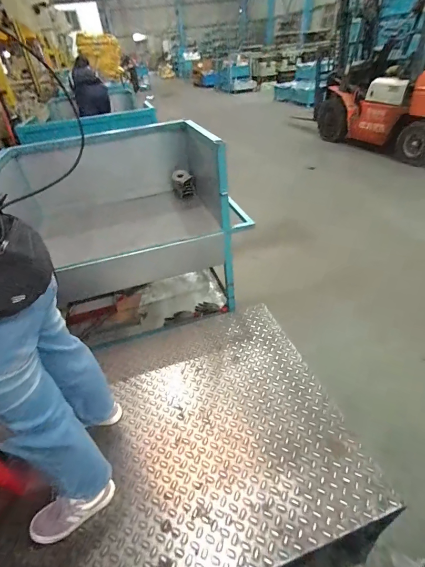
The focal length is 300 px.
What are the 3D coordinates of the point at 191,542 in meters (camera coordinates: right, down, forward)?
(-0.063, 0.763, 0.893)

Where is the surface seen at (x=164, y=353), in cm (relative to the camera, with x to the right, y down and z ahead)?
(-22.8, 33.7, 145.2)

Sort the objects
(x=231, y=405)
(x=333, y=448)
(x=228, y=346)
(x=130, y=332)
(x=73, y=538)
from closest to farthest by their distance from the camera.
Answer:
(x=73, y=538) < (x=333, y=448) < (x=231, y=405) < (x=228, y=346) < (x=130, y=332)

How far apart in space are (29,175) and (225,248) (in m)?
1.132

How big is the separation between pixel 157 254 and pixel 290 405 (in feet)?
3.464

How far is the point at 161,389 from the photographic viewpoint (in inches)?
51.43

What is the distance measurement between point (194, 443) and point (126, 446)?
9.94 inches

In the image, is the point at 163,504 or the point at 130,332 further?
the point at 130,332

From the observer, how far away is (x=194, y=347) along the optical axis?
1.467 metres

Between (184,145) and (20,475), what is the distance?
1.761 m

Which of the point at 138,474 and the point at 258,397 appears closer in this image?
the point at 138,474

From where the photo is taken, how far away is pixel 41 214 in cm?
184.4

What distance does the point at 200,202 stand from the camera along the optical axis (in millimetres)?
1844

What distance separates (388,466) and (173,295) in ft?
4.751

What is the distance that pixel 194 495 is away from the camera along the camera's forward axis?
3.235 ft

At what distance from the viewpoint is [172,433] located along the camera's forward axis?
3.766 feet

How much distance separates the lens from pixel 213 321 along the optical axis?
1.629 m

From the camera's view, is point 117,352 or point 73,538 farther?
point 117,352

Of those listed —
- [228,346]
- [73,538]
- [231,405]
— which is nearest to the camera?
[73,538]

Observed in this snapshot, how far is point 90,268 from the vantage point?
5.245 feet

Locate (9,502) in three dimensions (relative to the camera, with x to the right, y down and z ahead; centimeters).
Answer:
(-67.3, 72.5, 100.2)

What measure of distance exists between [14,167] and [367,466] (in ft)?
6.746

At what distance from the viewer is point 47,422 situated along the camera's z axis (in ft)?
2.331
